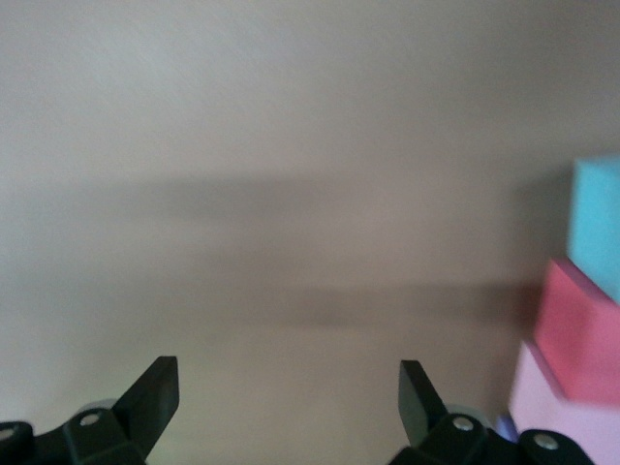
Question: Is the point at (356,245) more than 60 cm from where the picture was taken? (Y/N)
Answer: N

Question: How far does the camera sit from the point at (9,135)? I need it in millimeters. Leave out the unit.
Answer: 294

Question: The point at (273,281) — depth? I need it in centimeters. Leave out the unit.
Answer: 28.4

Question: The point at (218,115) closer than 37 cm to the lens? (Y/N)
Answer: Y

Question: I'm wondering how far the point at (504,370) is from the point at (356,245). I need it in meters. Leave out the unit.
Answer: 0.140

